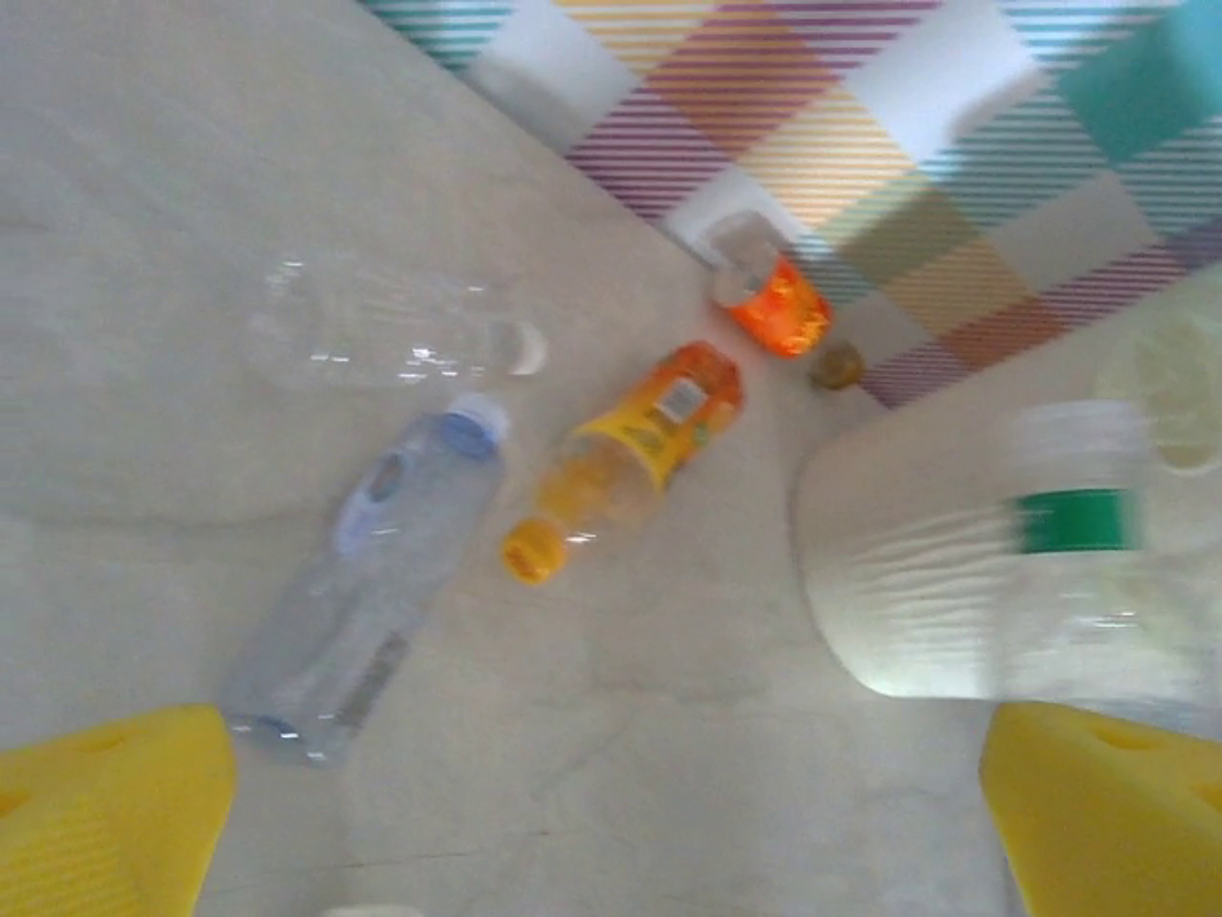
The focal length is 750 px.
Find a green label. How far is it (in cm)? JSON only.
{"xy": [1066, 520], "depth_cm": 40.5}
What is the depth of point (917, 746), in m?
0.601
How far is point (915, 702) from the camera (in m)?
0.617
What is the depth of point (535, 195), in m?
0.499
